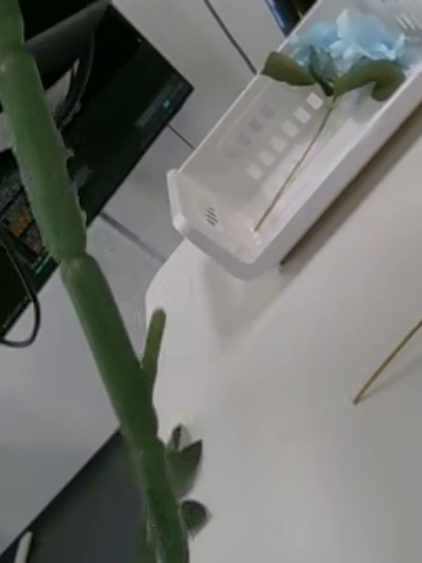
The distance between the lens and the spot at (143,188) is 95.1 inches.
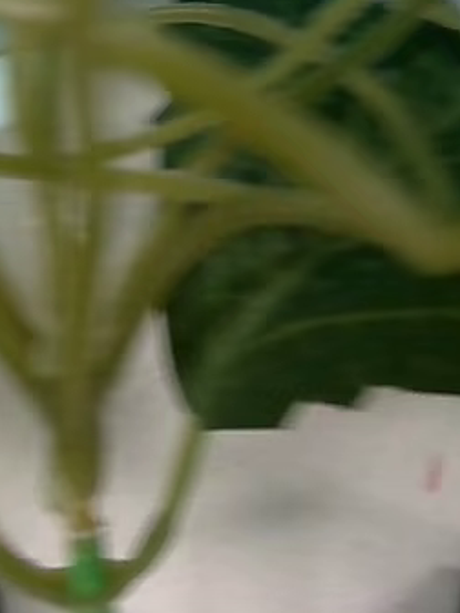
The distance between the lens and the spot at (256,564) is 4.2 inches.
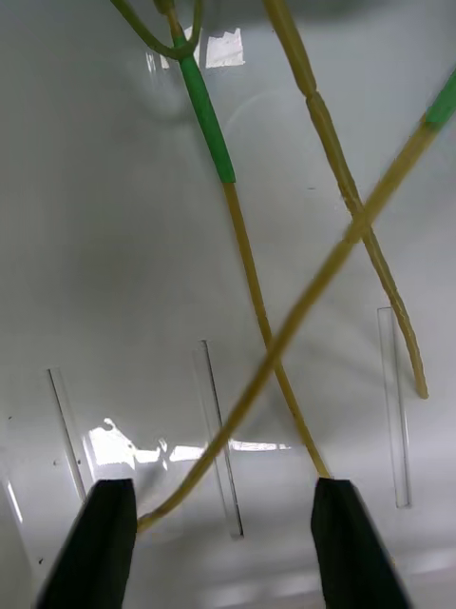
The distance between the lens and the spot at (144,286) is 4.4 inches.
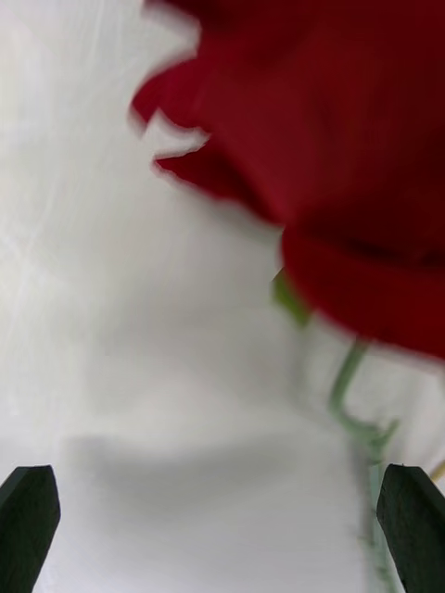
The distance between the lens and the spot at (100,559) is 5.9 inches.
